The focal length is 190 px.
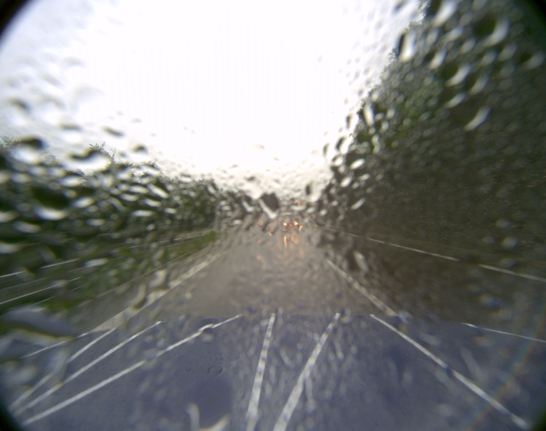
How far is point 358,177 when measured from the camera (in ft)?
68.1

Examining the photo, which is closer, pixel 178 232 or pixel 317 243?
pixel 317 243

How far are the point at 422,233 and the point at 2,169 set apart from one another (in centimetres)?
2226

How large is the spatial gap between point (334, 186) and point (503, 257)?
1068 inches

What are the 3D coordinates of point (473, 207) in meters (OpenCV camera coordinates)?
(7.65, -0.39, 7.36)

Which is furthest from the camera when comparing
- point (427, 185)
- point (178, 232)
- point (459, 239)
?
point (178, 232)

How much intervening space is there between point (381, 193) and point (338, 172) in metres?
27.7

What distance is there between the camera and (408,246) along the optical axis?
9.36 metres

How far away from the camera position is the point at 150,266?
595 cm

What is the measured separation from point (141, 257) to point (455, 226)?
11.7 meters

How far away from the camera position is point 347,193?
23349 millimetres

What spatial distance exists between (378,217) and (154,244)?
661 inches

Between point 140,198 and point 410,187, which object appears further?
point 140,198

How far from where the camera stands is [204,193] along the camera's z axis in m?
59.6

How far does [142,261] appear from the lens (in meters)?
6.50

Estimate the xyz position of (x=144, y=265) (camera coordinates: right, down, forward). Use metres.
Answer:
(-4.37, 1.62, 6.45)

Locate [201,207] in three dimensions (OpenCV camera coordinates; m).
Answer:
(-15.23, -2.16, 40.32)

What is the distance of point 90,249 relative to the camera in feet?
37.6

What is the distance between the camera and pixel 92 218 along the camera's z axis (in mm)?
17610

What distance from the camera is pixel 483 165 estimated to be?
24.2 feet

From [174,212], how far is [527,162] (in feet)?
108

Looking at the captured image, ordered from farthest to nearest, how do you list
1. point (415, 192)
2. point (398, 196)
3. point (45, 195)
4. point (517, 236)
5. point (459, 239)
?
point (45, 195) → point (398, 196) → point (415, 192) → point (459, 239) → point (517, 236)

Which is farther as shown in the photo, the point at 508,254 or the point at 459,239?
the point at 459,239
